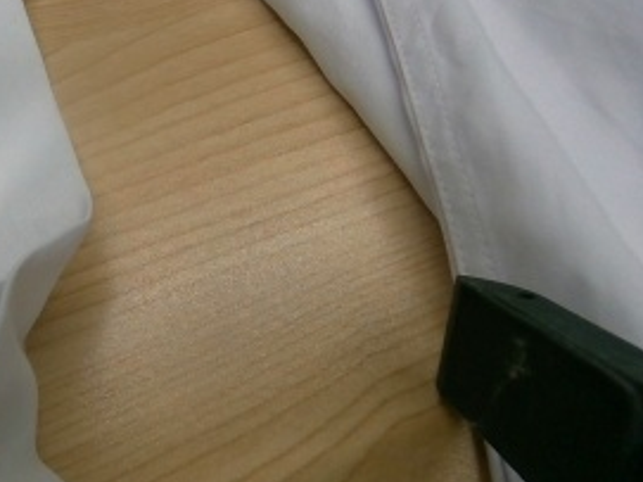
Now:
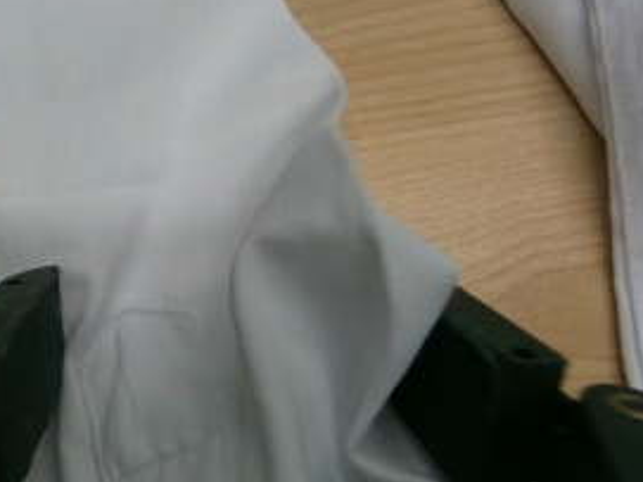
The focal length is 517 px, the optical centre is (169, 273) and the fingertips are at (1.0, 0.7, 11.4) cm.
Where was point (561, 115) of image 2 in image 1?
[396, 203]
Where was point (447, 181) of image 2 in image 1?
[282, 315]
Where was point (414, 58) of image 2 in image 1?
[228, 155]
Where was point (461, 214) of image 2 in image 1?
[303, 358]
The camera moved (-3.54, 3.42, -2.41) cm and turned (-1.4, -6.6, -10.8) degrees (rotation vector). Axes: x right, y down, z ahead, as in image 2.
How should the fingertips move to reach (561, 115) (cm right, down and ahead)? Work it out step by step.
In image 1: (396, 203)
Lens distortion: small
Without the rotation = (396, 203) rotated by (1.4, 6.6, 10.8) degrees = (483, 238)
Disparity in y = 238 - 115 = 123 px
Pixels from centre = 238 - 273 = -35 px
Depth = (focal length × move down - pixels from centre × move ahead) / disparity = (517 × 3.42 - (-35) × (-2.41)) / 123 = (1768.14 - 84.35) / 123 = 1683.79 / 123 = 13.7 cm
Right of the camera ≈ 10.5 cm
Down from the camera ≈ -4.3 cm
Offset = (right, down, depth) - fingertips = (10.5, -4.3, 13.7) - (1.0, 0.7, 11.4) = (9.5, -5.0, 2.3) cm
If I closed now, would that point be between the fingertips? no
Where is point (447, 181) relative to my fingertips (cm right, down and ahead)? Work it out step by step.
In image 1: (282, 315)
Lens distortion: small
Without the rotation = (282, 315) rotated by (1.4, 6.6, 10.8) degrees = (336, 330)
Disparity in y = 330 - 181 = 149 px
Pixels from centre = 330 - 273 = 57 px
Depth = (focal length × move down - pixels from centre × move ahead) / disparity = (517 × 3.42 - 57 × (-2.41)) / 149 = (1768.14 - (-137.37)) / 149 = 1905.51 / 149 = 12.8 cm
Right of the camera = (x - centre x) × depth / focal length = (447 - 169) × 12.8 / 517 = 6.9 cm
Down from the camera = (y - centre y) × depth / focal length = (181 - 273) × 12.8 / 517 = -2.3 cm
Offset = (right, down, depth) - fingertips = (6.9, -2.3, 12.8) - (1.0, 0.7, 11.4) = (5.9, -3.0, 1.4) cm
If I closed now, would that point be between the fingertips? no
